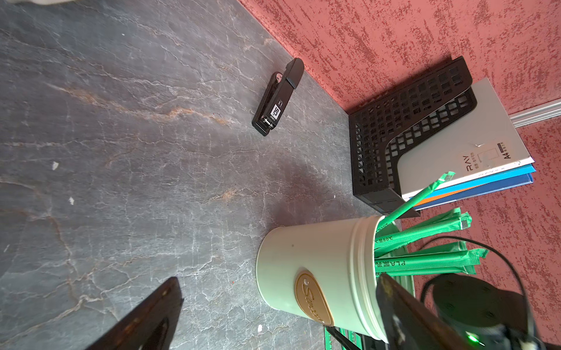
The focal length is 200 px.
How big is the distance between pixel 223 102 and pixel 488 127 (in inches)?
21.16

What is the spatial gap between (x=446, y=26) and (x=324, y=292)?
1.804 feet

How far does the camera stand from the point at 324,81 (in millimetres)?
556

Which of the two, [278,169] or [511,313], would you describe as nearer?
[511,313]

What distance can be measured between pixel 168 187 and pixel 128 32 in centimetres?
17.2

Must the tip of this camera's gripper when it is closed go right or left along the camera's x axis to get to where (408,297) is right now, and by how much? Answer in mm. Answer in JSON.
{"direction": "right", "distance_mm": 51}

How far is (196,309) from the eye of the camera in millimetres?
204

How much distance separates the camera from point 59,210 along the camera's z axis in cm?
15.4

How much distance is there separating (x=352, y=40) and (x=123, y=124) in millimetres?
478

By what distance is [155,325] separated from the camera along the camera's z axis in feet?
0.251

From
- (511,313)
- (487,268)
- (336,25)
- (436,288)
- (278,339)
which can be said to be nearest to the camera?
(511,313)

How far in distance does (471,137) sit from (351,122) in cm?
27.5

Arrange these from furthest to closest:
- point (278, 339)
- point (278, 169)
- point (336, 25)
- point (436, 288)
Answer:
1. point (336, 25)
2. point (278, 169)
3. point (278, 339)
4. point (436, 288)

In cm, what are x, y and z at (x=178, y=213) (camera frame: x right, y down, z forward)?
(-10.8, 4.0, 21.3)

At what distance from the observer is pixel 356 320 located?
0.175 metres

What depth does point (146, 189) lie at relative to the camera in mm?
198

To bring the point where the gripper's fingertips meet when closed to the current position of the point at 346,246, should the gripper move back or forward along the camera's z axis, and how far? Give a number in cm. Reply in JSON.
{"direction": "forward", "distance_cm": 10.0}

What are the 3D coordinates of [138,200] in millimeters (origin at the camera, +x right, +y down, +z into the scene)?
(-136, 24, 191)

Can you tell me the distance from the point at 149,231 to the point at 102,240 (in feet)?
0.113

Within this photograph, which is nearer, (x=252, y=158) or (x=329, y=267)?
(x=329, y=267)

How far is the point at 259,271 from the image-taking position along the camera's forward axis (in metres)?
0.263

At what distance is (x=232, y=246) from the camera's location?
24.8 cm

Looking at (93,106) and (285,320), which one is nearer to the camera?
(93,106)

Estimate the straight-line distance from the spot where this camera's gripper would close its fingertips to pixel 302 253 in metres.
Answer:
0.139

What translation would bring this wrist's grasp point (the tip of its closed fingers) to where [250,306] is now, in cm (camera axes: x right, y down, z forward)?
(-3.5, 10.5, 15.1)

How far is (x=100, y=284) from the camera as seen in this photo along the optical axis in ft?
0.525

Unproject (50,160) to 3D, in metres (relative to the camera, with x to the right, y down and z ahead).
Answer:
(-0.181, -0.010, 0.157)
